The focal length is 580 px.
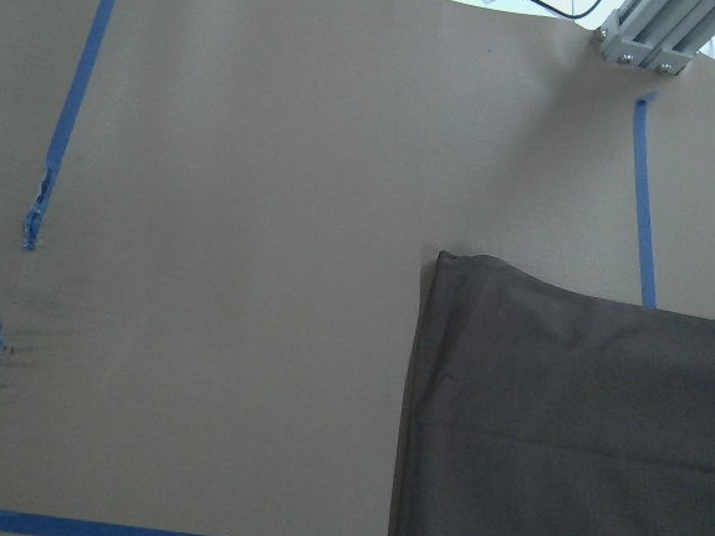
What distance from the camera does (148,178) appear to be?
1.198 ft

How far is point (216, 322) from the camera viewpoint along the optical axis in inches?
13.48

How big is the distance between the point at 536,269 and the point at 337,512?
0.203 meters

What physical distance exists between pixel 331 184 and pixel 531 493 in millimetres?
227

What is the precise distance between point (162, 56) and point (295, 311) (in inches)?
7.94

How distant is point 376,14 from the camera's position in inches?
17.37

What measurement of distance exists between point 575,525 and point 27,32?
0.468 metres

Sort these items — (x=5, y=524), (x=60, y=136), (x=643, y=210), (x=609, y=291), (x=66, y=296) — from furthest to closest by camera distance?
(x=643, y=210) > (x=609, y=291) > (x=60, y=136) > (x=66, y=296) > (x=5, y=524)

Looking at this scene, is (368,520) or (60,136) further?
(60,136)

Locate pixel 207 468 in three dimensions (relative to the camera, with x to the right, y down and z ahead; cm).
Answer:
(-8.3, 11.0, 31.4)

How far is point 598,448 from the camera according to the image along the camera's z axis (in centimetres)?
35.7

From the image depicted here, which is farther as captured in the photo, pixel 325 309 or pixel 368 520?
pixel 325 309

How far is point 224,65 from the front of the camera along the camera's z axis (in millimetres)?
403

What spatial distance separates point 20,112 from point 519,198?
0.335 meters

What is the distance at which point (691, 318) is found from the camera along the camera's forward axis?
0.400 m

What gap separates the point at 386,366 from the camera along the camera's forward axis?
13.83 inches

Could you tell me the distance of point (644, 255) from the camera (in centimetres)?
41.1

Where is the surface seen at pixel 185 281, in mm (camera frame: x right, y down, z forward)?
(-104, 8, 347)

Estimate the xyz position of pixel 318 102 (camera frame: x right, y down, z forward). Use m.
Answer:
(-0.027, -0.116, 0.406)

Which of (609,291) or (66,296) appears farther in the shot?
(609,291)

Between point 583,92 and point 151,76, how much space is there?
12.55 inches

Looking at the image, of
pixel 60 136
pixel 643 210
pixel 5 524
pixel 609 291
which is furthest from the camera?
pixel 643 210

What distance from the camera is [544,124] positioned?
43.4 cm
